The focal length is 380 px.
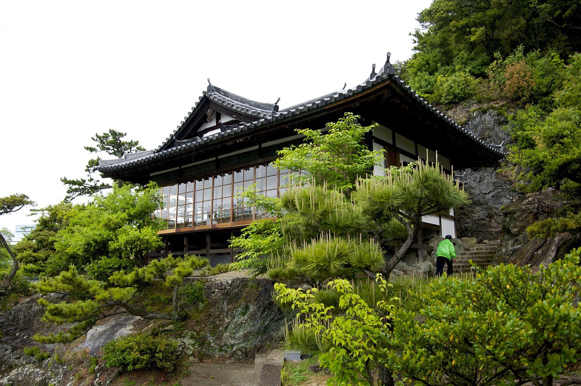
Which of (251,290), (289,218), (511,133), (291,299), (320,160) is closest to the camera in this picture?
(291,299)

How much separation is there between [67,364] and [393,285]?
31.0 feet

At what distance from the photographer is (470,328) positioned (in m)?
2.79

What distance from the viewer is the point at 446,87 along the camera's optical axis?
2408 cm

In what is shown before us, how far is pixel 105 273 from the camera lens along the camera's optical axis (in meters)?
12.0

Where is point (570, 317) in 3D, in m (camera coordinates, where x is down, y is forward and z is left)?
(0.80, 2.45, -1.79)

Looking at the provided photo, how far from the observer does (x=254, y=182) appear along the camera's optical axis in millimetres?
12961

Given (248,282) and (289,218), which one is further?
(248,282)

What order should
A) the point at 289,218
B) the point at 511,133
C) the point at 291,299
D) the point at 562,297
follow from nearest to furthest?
the point at 562,297, the point at 291,299, the point at 289,218, the point at 511,133

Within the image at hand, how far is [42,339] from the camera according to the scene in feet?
29.3

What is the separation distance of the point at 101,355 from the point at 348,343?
26.7ft

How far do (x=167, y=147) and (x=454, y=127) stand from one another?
11242 mm

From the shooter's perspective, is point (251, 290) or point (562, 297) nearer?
point (562, 297)

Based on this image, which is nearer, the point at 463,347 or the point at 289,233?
the point at 463,347

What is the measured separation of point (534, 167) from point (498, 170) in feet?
33.6

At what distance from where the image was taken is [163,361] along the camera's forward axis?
340 inches

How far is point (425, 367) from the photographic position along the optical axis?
10.3 ft

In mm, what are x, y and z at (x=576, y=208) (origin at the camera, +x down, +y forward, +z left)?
(371, 9430, -7037)

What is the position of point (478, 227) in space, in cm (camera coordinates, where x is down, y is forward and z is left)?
(182, 2008, -982)

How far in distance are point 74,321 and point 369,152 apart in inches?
313

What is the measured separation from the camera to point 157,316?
391 inches

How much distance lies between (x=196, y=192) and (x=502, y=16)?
24073 millimetres

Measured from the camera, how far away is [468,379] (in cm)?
310
